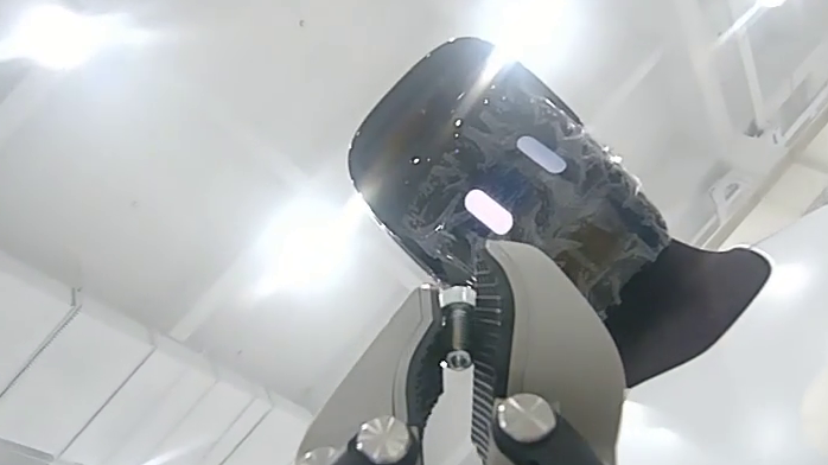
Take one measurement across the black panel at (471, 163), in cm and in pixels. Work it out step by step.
Actual size ≈ 20.5 cm
Opposite edges: (394, 86), (613, 306)
Apparent size = √((613 − 394)² + (306 − 86)²) = 310 px
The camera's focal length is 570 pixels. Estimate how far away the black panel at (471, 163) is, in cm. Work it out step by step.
Distance from the camera = focal length × actual size / apparent size = 570 × 20.5 / 310 = 37.7 cm
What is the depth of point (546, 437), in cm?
8.6
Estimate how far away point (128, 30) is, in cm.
293.8
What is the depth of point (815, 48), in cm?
453.6
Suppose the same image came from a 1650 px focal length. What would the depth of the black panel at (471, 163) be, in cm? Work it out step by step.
Distance from the camera = focal length × actual size / apparent size = 1650 × 20.5 / 310 = 109.1 cm
